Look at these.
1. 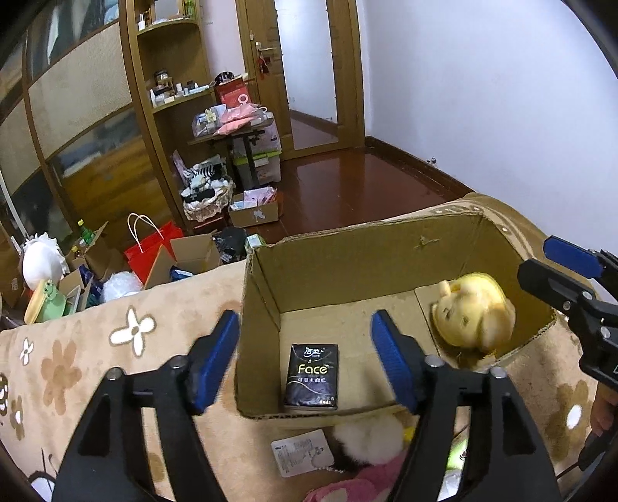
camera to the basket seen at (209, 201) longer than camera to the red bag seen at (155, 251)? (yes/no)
Yes.

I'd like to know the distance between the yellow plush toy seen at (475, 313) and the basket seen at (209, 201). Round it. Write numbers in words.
One hundred nine centimetres.

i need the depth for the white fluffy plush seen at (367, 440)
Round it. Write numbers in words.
Thirteen centimetres.

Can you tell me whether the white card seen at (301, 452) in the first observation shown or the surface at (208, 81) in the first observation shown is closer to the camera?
The white card seen at (301, 452) in the first observation shown.

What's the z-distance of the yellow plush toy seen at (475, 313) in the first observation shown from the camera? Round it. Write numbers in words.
Sixteen centimetres.

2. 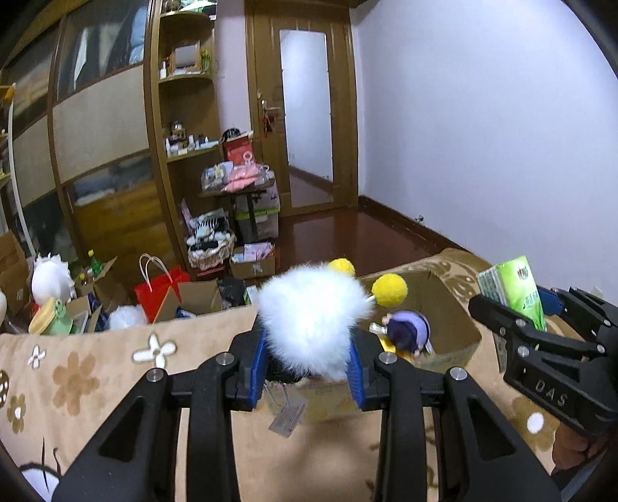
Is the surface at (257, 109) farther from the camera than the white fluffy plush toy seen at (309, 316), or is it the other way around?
The surface at (257, 109).

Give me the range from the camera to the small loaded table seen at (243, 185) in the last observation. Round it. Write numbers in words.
One hundred three centimetres.

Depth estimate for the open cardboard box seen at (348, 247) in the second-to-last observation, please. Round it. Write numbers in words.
Twenty-two centimetres.

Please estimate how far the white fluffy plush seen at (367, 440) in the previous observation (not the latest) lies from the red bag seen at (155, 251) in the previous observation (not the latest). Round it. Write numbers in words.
Seventy-eight centimetres.

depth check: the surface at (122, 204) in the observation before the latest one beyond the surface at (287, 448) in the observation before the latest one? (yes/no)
Yes.

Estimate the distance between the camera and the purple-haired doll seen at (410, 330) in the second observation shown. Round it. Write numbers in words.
Twenty-six centimetres.

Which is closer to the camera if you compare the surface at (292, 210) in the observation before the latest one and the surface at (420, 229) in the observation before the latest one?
The surface at (420, 229) in the observation before the latest one.

